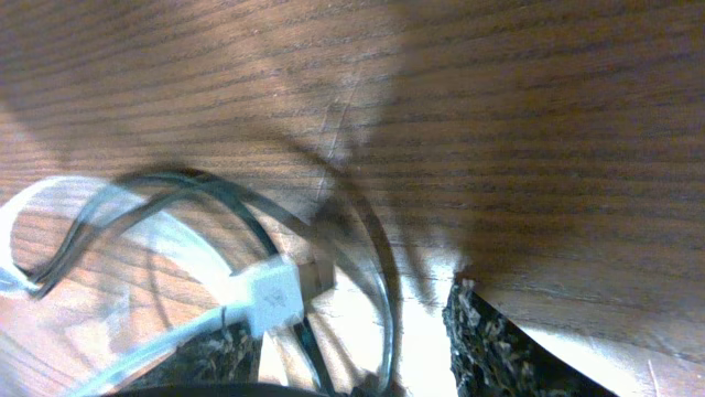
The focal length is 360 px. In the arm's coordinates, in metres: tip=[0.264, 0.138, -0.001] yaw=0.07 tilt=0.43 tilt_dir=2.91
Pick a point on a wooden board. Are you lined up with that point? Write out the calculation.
Wooden board: pixel (502, 111)
Where the gripper would land: (369, 298)
Gap right in the image ≈ 0.031 m
Gap up in the image ≈ 0.056 m
Image right, in the arm's axes = (cos(yaw), sin(yaw)) = (cos(0.07), sin(0.07)) = (0.998, 0.070)
Image up, in the arm's axes = (-sin(yaw), cos(yaw)) = (-0.070, 0.998)
Move = gap right × image right + gap up × image up = 0.031 × (0.998, 0.070) + 0.056 × (-0.070, 0.998) = (0.027, 0.058) m
Goal = tip + move = (0.264, 0.138) + (0.027, 0.058) = (0.291, 0.196) m
Distance to move = √(0.027² + 0.058²) = 0.064 m
Lined up (within 0.02 m)? 0.064 ≥ 0.02, so no
